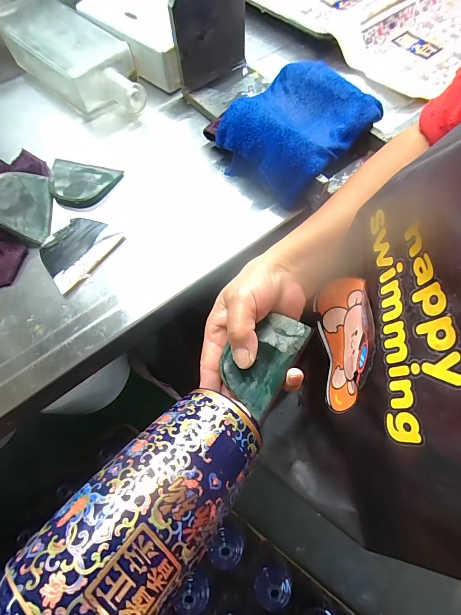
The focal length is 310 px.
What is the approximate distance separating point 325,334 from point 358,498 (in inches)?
5.85

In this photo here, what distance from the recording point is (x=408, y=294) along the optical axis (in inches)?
7.45

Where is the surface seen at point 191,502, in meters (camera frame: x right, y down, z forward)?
(-0.022, 0.114, 0.172)

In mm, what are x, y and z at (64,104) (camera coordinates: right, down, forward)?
(-220, -267, 431)

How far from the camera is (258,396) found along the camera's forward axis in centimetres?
24.5

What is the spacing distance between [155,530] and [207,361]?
12.7 centimetres

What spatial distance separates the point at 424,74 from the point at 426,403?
483 mm

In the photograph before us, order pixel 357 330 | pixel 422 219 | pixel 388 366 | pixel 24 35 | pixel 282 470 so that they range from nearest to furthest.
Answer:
1. pixel 422 219
2. pixel 388 366
3. pixel 357 330
4. pixel 282 470
5. pixel 24 35

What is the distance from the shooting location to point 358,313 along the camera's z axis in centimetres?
27.5

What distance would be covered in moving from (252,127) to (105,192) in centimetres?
17.2

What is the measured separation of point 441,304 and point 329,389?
15.2 centimetres

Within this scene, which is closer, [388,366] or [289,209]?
[388,366]

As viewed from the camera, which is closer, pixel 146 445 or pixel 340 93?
pixel 146 445

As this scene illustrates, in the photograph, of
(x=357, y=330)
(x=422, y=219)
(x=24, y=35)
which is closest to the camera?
(x=422, y=219)

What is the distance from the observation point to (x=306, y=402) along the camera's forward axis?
33.2 cm

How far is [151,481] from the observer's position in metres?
0.172

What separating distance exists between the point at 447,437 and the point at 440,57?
1.776 feet

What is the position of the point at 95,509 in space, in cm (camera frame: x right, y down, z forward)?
(-7.4, 11.1, 16.0)

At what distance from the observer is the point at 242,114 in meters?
0.335

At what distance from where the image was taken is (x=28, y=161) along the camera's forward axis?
0.379 m

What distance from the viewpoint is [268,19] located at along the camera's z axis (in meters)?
0.493

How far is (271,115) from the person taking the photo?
330 mm

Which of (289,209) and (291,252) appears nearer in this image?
(291,252)
